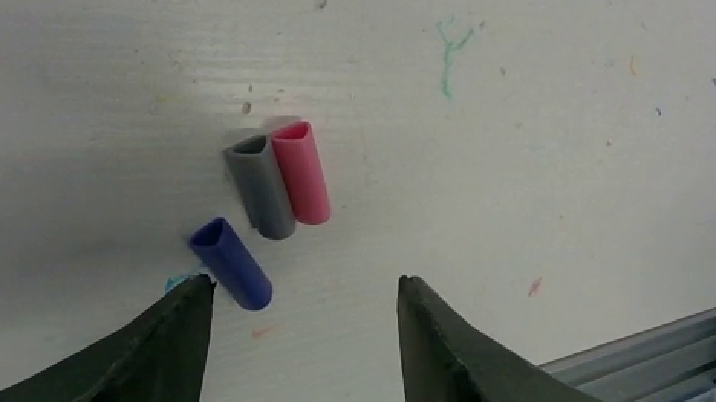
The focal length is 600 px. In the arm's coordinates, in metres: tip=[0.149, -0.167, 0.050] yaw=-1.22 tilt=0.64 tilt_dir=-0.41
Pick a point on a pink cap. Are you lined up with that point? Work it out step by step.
Pink cap: pixel (294, 144)
Where the gripper would land if lowered straight down: (262, 232)
Offset right in the image ~ 0.011 m
Offset up in the image ~ 0.026 m
Image right, in the arm's axes = (cos(yaw), sin(yaw)) = (cos(-1.22), sin(-1.22)) = (0.344, -0.939)
Image up, in the arm's axes = (-sin(yaw), cos(yaw)) = (0.939, 0.344)
Move = offset right * image right + offset up * image up = 0.011 * (0.344, -0.939) + 0.026 * (0.939, 0.344) = (0.028, -0.001) m
Goal = tip + move = (0.149, -0.167) + (0.028, -0.001) = (0.177, -0.168) m
Distance to move = sqrt(0.028**2 + (-0.001)**2) = 0.028 m
Lined up (within 0.02 m)? 0.028 >= 0.02, so no
